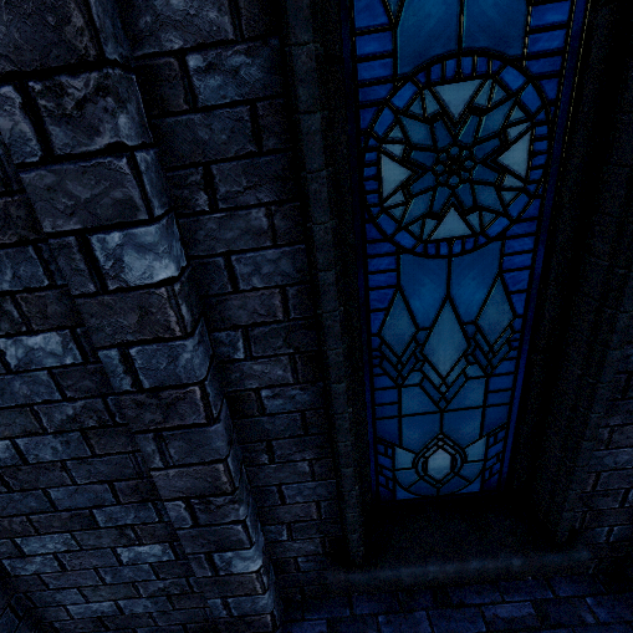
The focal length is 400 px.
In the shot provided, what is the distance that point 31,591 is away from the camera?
2.47m

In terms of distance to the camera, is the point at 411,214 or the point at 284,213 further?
the point at 411,214

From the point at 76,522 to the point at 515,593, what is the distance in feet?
10.2

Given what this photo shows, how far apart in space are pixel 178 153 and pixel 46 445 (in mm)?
1604

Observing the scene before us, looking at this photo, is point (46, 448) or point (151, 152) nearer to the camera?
point (151, 152)

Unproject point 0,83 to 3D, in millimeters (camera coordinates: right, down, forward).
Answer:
(-993, -726, 1233)

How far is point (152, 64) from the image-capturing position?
147 centimetres

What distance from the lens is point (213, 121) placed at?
5.14 ft

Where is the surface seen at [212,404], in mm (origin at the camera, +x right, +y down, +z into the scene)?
(-502, 424, 1850)

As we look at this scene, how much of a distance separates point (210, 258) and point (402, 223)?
95 centimetres

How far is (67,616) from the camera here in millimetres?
2621

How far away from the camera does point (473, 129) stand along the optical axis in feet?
6.15

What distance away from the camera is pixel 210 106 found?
5.06ft

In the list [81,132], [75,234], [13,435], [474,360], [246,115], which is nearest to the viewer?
[81,132]

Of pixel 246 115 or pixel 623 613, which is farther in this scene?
pixel 623 613

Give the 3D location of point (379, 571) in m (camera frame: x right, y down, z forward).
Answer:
(0.43, 1.74, 2.65)

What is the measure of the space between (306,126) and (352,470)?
1.78m

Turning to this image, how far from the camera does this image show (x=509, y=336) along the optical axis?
2.36 m

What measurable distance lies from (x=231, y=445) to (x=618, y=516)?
2.68 metres

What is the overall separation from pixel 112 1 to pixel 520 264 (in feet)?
6.80

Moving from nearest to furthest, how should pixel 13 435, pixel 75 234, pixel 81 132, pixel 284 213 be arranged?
1. pixel 81 132
2. pixel 75 234
3. pixel 284 213
4. pixel 13 435

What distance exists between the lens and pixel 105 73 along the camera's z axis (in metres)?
1.25

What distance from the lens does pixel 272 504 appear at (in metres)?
2.52
